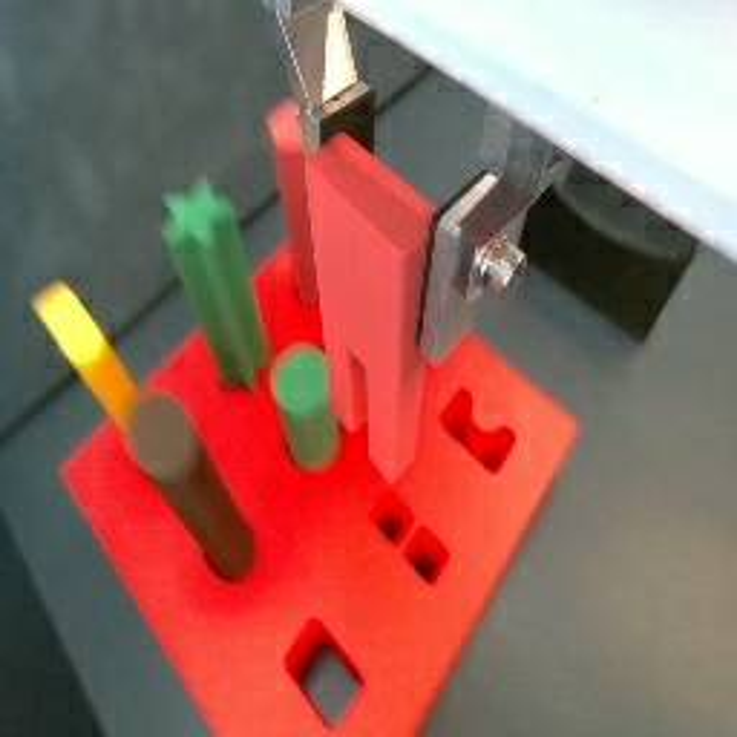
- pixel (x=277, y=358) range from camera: 31.2 cm
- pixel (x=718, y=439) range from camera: 32.5 cm
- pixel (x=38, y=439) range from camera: 34.9 cm
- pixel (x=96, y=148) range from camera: 36.9 cm
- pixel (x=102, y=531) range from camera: 26.2 cm
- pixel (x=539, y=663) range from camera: 26.8 cm
